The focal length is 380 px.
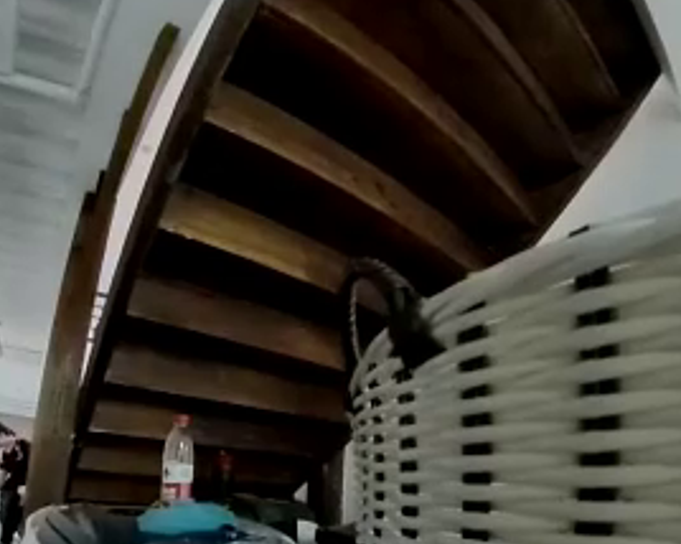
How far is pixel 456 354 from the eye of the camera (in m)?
0.133

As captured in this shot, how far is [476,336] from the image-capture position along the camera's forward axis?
130 mm

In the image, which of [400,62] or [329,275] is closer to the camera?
[400,62]

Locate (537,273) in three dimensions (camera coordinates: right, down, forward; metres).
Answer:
(0.058, -0.002, 0.118)

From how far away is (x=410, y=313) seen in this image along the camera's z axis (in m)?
0.159

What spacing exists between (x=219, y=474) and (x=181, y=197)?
1076 mm

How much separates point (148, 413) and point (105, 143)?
44.01 inches

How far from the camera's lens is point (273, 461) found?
1854 mm

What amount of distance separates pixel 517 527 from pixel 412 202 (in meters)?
1.270

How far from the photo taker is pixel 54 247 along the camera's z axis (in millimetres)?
2250

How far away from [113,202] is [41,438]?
0.922m

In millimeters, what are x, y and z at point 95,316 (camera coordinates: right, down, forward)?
(-975, 132, 1334)

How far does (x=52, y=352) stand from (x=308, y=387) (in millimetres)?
1106

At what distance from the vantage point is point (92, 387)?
1024 millimetres

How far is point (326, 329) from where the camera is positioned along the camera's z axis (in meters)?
1.514

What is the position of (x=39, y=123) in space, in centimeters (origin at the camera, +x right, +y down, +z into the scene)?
(-130.9, -80.6, 146.7)

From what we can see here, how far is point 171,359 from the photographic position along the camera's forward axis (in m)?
1.239

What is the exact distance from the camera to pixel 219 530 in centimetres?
53.5

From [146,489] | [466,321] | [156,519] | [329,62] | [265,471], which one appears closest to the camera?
[466,321]

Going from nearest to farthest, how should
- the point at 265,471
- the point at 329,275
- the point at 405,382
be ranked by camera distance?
the point at 405,382
the point at 329,275
the point at 265,471

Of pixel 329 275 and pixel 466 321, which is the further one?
pixel 329 275

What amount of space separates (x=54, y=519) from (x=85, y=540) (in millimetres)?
164

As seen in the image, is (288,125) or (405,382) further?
(288,125)
